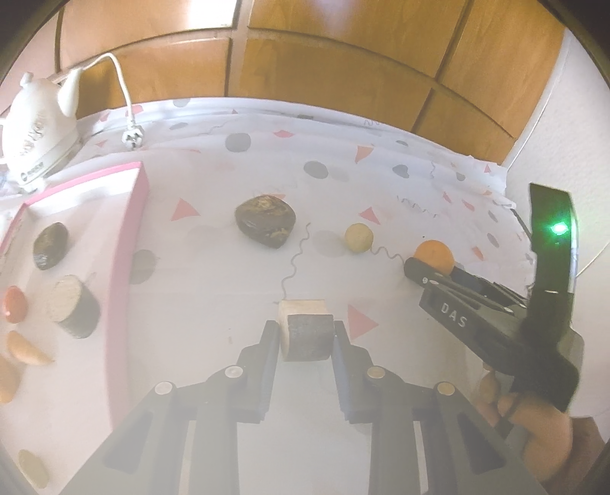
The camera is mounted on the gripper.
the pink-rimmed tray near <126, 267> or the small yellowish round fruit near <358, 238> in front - The pink-rimmed tray
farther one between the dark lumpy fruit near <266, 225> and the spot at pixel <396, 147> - The spot at pixel <396, 147>
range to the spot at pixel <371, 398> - 0.07 metres
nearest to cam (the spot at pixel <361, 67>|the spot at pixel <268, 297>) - The spot at pixel <268, 297>
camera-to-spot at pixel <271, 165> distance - 0.25 metres
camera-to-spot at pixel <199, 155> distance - 0.22 metres
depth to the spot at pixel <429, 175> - 0.32 metres
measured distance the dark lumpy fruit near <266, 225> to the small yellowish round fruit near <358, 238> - 0.07 metres
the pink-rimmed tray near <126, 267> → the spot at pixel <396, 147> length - 0.43 metres
